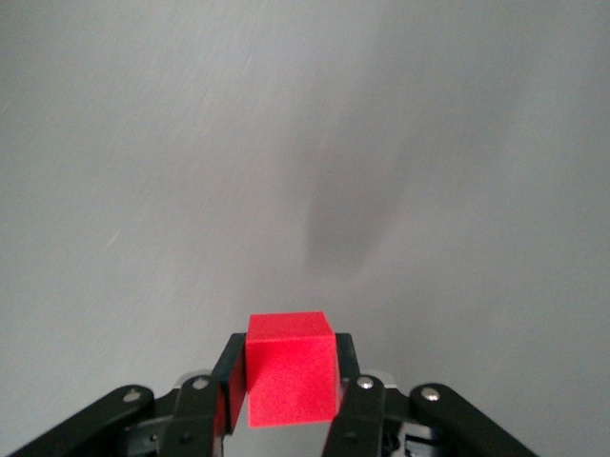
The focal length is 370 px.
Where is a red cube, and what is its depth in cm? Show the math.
Position in the image: (291, 347)
Edge pixels: (288, 313), (295, 423)
Size in the image = sqrt((295 - 288)**2 + (423 - 313)**2) = 110 px
Actual size ~ 4.7 cm
Distance = focal length * actual size / size in the image = 370 * 4.7 / 110 = 15.8 cm
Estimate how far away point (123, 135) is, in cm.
23.1
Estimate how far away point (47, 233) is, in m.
0.233
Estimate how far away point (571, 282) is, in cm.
27.2
